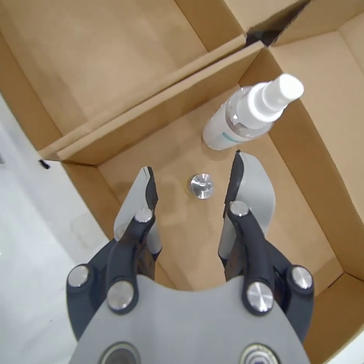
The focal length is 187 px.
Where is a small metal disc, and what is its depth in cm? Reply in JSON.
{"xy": [200, 186], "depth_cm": 18.3}
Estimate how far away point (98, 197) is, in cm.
17.1
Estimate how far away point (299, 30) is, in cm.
17.7
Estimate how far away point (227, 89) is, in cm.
23.4
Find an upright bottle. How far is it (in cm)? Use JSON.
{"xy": [245, 115], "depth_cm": 12.3}
